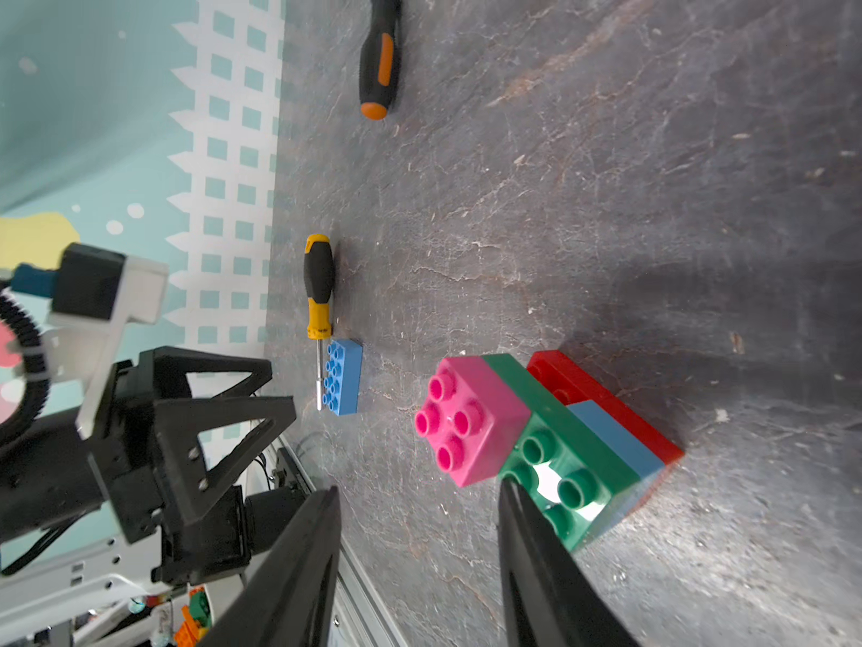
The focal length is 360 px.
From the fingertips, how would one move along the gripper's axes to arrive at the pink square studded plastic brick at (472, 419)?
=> Right by 0.019 m, then up by 0.005 m, then forward by 0.031 m.
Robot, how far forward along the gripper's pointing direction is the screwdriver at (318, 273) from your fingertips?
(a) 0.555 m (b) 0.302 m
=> b
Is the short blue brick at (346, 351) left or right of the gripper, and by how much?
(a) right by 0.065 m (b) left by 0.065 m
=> b
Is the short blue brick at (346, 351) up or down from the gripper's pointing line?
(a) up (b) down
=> b
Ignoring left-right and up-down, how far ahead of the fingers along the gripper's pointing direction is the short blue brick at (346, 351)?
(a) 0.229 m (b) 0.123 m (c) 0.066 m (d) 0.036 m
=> a
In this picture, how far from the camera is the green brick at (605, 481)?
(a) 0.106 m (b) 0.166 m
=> a
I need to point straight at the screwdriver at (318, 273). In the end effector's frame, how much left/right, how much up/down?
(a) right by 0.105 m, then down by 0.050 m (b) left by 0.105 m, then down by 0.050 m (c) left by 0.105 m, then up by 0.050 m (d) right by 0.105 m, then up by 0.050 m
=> b
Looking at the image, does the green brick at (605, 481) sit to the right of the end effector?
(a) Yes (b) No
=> a
